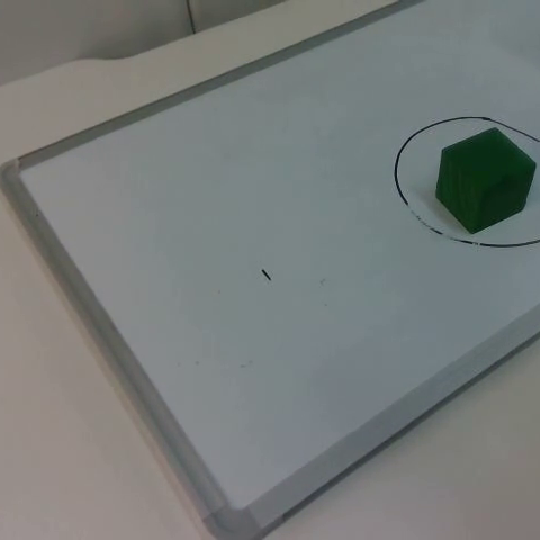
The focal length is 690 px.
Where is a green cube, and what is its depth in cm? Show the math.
Position in the image: (485, 171)
Edge pixels: (440, 199), (530, 158)
Apparent span = sqrt((530 - 440)^2 + (199 - 158)^2) = 99 px
Real span: about 7.2 cm
Depth = focal length * real span / apparent span = 690 * 7.2 / 99 = 50.2 cm
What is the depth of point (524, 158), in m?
0.50
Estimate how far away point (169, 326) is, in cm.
47.1
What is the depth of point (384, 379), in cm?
44.0
